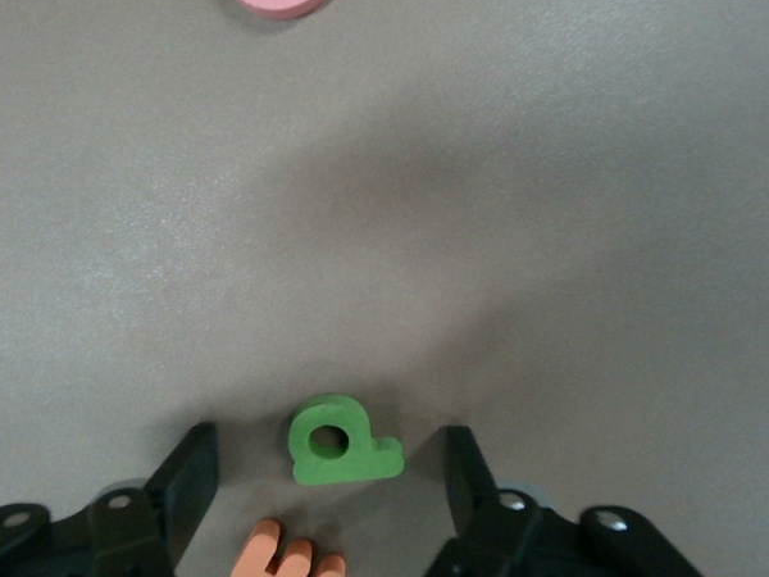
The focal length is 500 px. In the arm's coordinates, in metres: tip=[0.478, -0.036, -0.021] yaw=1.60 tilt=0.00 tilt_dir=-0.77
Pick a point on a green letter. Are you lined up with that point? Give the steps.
Green letter: at (337, 443)
Where the gripper would land: (331, 462)
Error right in the picture: about 0.003 m
Error up in the picture: about 0.013 m
Picture right, in the arm's axes = (cos(yaw), sin(yaw)) = (cos(1.60), sin(1.60)) = (-0.029, 1.000)
Picture up, in the arm's axes = (-sin(yaw), cos(yaw)) = (-1.000, -0.029)
Move = error right * picture right + error up * picture up = 0.003 * (-0.029, 1.000) + 0.013 * (-1.000, -0.029) = (-0.013, 0.003) m
Goal = tip + move = (0.478, -0.036) + (-0.013, 0.003) = (0.465, -0.033) m
Length of the move = sqrt((-0.013)^2 + 0.003^2) = 0.013 m
Lined up (within 0.02 m)? 0.013 < 0.02, so yes
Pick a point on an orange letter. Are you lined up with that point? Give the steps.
Orange letter: at (290, 557)
Where the gripper would land: (331, 462)
Error right in the picture: about -0.012 m
Error up in the picture: about -0.021 m
Picture right, in the arm's axes = (cos(yaw), sin(yaw)) = (cos(1.60), sin(1.60)) = (-0.029, 1.000)
Picture up, in the arm's axes = (-sin(yaw), cos(yaw)) = (-1.000, -0.029)
Move = error right * picture right + error up * picture up = -0.012 * (-0.029, 1.000) + (-0.021) * (-1.000, -0.029) = (0.021, -0.011) m
Goal = tip + move = (0.478, -0.036) + (0.021, -0.011) = (0.499, -0.047) m
Length of the move = sqrt(0.021^2 + (-0.011)^2) = 0.024 m
Lined up (within 0.02 m)? 0.024 >= 0.02, so no
